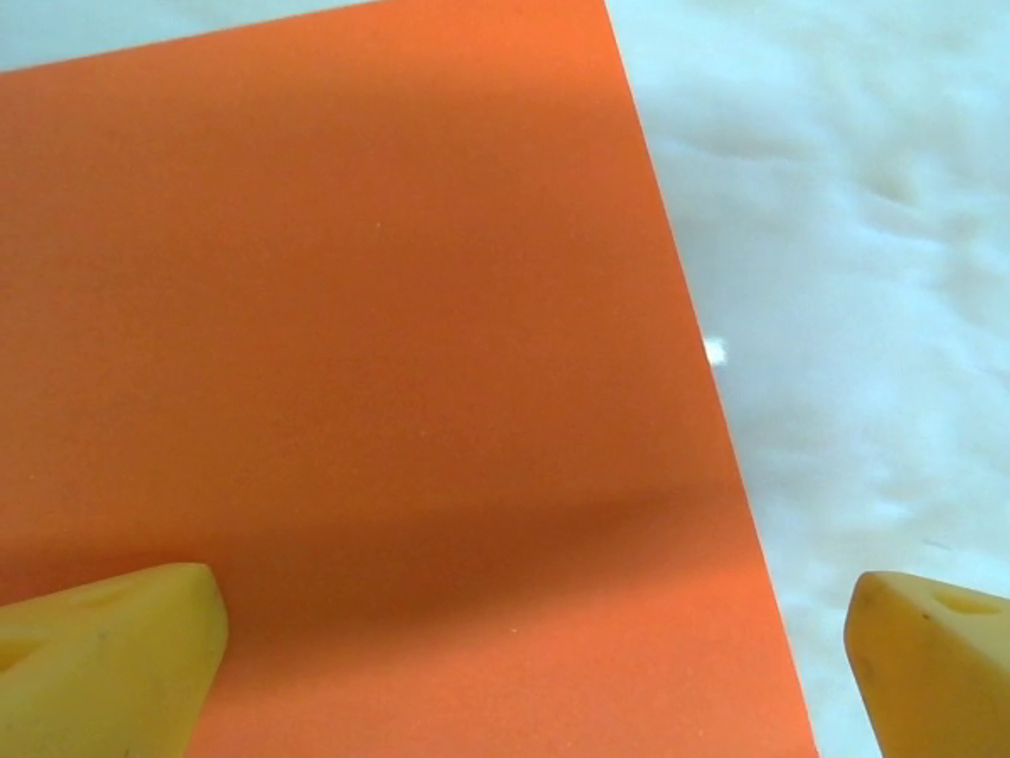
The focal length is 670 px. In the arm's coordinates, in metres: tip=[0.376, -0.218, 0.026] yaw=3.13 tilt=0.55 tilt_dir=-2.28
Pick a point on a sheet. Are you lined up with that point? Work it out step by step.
Sheet: pixel (337, 320)
Going straight down, the gripper lands at: (516, 583)
Offset right in the picture ~ -0.025 m
Offset up in the picture ~ 0.040 m
Picture right, in the arm's axes = (cos(yaw), sin(yaw)) = (cos(3.13), sin(3.13)) = (-1.000, 0.012)
Picture up, in the arm's axes = (-sin(yaw), cos(yaw)) = (-0.012, -1.000)
Move = offset right * picture right + offset up * picture up = -0.025 * (-1.000, 0.012) + 0.040 * (-0.012, -1.000) = (0.025, -0.040) m
New position = tip + move = (0.376, -0.218) + (0.025, -0.040) = (0.401, -0.258) m
Length of the move = sqrt(0.025**2 + (-0.040)**2) = 0.047 m
Lined up (within 0.02 m)? 0.047 >= 0.02, so no
